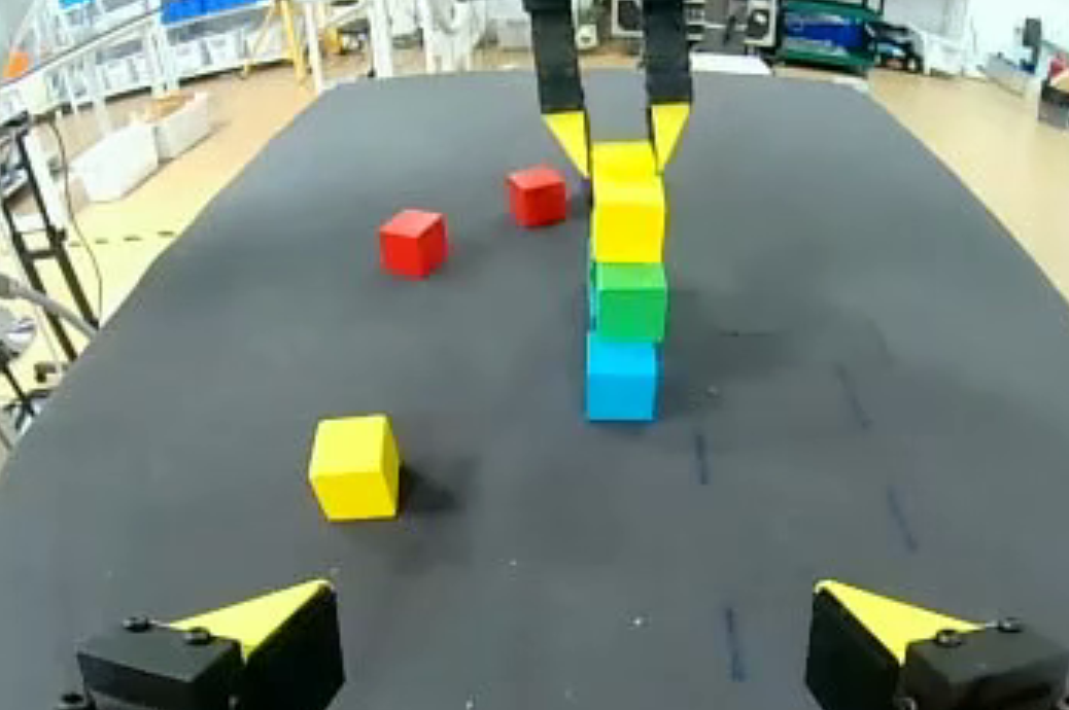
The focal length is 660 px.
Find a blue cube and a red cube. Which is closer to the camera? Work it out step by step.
Blue cube: pixel (622, 368), depth ≈ 28.1 cm
Red cube: pixel (415, 233), depth ≈ 37.4 cm
Comparison: 28.1 < 37.4
Closer to the camera: blue cube
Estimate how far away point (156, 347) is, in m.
0.338
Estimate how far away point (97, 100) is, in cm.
283.0
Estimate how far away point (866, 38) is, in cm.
352.1
